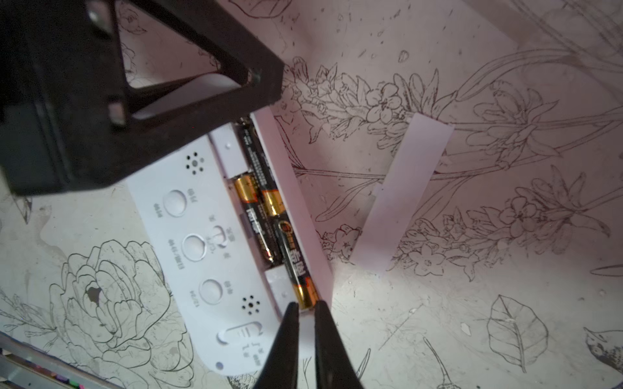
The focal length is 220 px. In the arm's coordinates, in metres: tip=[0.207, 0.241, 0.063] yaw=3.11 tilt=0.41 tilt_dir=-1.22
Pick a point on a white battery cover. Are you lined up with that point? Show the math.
White battery cover: at (401, 192)
Spot straight below the gripper: (311, 299)
Gap right in the picture ≈ 0.050 m
Gap up in the picture ≈ 0.047 m
Picture right, in the arm's axes = (cos(yaw), sin(yaw)) = (cos(3.11), sin(3.11)) = (-1.000, 0.032)
Picture up, in the arm's axes = (-sin(yaw), cos(yaw)) = (-0.032, -1.000)
Move = gap right * picture right + gap up * picture up = 0.050 * (-1.000, 0.032) + 0.047 * (-0.032, -1.000) = (-0.052, -0.045) m
Target = tip + move = (0.207, 0.241) + (-0.052, -0.045) = (0.155, 0.196) m
Length of the move = sqrt((-0.052)^2 + (-0.045)^2) = 0.069 m
Lined up (within 0.02 m)? 0.069 >= 0.02, so no
